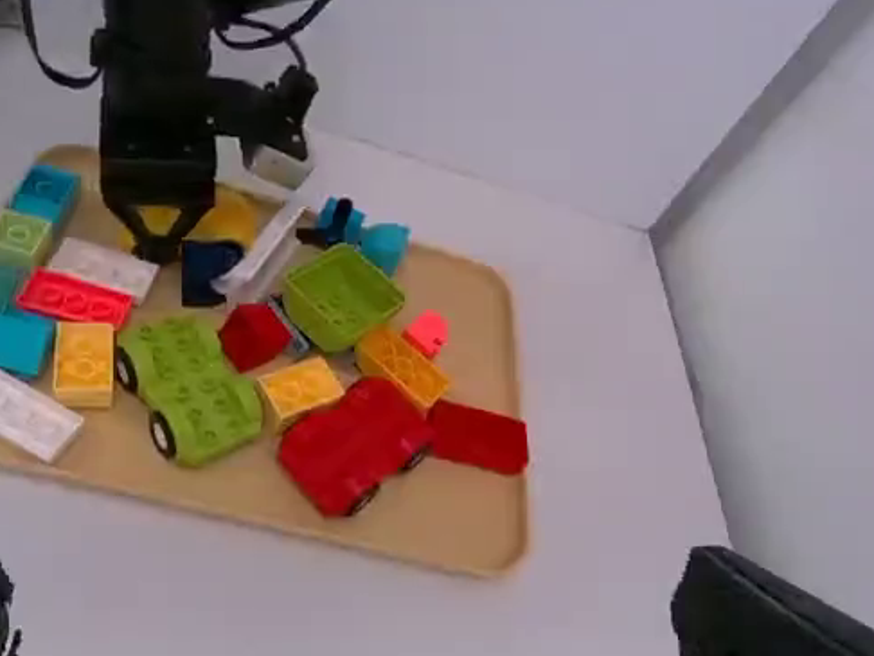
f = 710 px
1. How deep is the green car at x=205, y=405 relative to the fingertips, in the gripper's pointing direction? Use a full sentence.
Counting only the direction the gripper points, the green car at x=205, y=405 is ahead of the jaw tips by 28.1cm.
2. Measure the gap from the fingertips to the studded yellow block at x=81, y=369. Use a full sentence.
The gap between the jaw tips and the studded yellow block at x=81, y=369 is about 34.6cm.
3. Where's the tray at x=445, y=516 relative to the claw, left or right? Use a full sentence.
Relative to my fingers, the tray at x=445, y=516 is on my right.
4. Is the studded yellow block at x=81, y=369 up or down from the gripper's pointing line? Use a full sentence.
For pointing at the studded yellow block at x=81, y=369, the required vertical shift in the gripper's frame is down.
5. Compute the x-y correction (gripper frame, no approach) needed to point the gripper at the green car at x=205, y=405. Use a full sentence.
In gripper coordinates, pointing the fingers straight at the green car at x=205, y=405 calls for a shift of 8.1cm to the left and 14.6cm down.
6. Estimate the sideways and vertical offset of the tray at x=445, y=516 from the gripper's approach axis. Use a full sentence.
To line the gripper up with the tray at x=445, y=516 in its own frame, it should move 6.2cm to the right and 22.1cm down.
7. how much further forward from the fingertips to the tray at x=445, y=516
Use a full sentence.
Along the gripper's pointing direction, the tray at x=445, y=516 lies ahead of the fingertips by 27.4cm.
